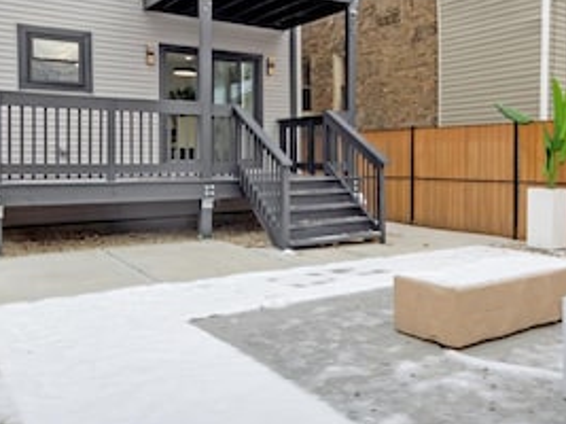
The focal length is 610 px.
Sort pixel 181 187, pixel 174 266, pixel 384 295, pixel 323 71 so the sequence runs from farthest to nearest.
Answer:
pixel 323 71
pixel 181 187
pixel 174 266
pixel 384 295

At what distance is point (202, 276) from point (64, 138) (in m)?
3.94

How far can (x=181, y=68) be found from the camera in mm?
10647

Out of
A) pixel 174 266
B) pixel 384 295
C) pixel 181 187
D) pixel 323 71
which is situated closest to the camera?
pixel 384 295

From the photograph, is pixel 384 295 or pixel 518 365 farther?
pixel 384 295

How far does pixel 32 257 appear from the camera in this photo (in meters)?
7.84

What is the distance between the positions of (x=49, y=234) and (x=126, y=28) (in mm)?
3382

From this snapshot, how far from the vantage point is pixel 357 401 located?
3.21 metres

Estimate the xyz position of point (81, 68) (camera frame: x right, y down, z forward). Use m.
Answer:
(-3.03, -2.24, 9.74)

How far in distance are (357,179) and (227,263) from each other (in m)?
2.91

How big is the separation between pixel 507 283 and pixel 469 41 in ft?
29.1

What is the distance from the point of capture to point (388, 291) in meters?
5.71

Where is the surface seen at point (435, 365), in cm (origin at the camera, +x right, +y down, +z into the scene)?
(94, 92, 369)

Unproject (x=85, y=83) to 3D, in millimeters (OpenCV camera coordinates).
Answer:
(-2958, -2008, 9745)

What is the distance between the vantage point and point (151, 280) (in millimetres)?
6358

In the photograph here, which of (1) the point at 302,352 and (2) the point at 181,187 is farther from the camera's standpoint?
(2) the point at 181,187

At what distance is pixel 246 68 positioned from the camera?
36.2ft

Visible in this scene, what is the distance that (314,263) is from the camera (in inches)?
282

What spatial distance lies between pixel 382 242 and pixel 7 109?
5.29m

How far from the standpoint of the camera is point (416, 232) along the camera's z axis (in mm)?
10061

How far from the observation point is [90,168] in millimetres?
8303

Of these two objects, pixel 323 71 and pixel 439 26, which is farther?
pixel 323 71

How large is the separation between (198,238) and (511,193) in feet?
15.8
